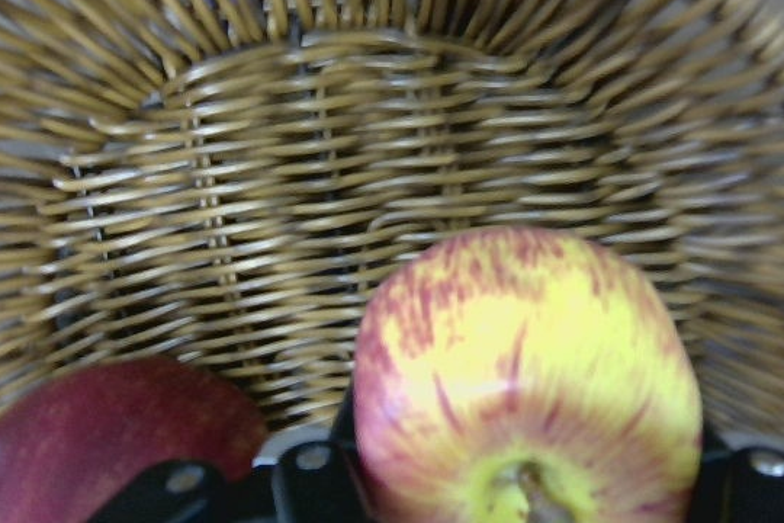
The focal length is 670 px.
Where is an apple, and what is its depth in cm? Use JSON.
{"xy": [527, 391], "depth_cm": 10.3}
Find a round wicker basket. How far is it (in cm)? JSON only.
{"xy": [282, 57], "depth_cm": 19.3}
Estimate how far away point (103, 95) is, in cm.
19.2
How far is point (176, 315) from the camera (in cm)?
21.2
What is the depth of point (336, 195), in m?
0.20
